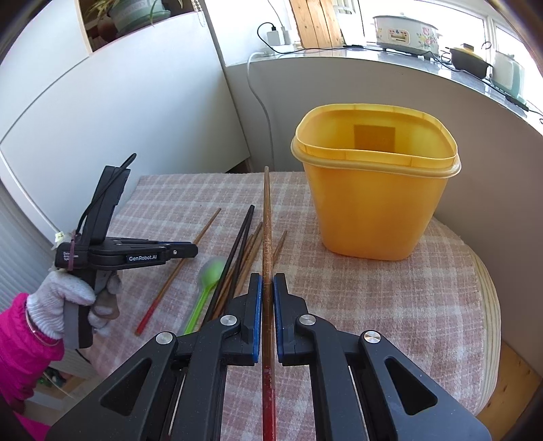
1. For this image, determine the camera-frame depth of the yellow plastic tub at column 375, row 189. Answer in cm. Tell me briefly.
13.3 cm.
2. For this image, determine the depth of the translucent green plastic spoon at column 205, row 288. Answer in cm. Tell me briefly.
23.3 cm.
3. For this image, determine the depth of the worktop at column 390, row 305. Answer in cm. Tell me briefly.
17.2 cm.
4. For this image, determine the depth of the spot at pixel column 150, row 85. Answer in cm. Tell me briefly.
34.4 cm.
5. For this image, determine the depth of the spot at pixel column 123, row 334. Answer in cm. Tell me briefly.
20.7 cm.
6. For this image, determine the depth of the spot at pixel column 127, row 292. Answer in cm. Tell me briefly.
25.1 cm.
